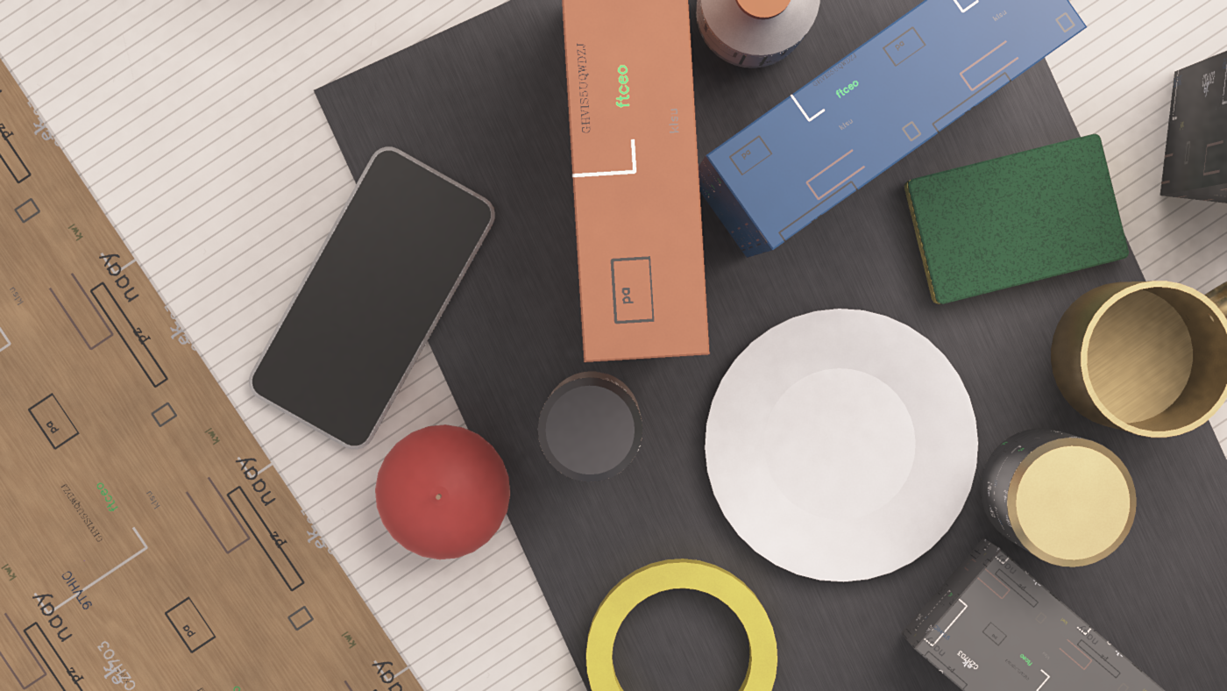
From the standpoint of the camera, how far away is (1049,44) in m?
1.405

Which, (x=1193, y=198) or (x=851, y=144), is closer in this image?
(x=851, y=144)

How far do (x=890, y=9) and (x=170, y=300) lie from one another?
42.6 centimetres

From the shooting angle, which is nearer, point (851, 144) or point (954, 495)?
point (851, 144)

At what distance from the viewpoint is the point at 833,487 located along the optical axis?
1677 mm

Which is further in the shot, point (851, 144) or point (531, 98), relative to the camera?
point (531, 98)

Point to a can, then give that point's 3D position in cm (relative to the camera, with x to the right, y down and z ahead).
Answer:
(590, 427), at (-1.2, 4.1, 154.7)

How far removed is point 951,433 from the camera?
65.67 inches

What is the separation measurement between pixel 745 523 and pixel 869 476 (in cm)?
7.4

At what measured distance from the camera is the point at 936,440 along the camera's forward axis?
1.671m

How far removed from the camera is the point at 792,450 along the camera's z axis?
1.677 meters

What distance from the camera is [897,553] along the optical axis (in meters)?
1.667

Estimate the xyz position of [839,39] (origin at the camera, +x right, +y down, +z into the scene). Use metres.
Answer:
(0.124, -0.167, 1.678)

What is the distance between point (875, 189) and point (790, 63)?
8.3cm

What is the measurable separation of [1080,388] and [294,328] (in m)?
0.425

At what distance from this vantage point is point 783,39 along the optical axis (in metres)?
1.582

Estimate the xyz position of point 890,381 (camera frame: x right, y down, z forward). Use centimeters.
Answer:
(15.1, 2.0, 167.5)

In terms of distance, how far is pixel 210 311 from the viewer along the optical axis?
1.683 m
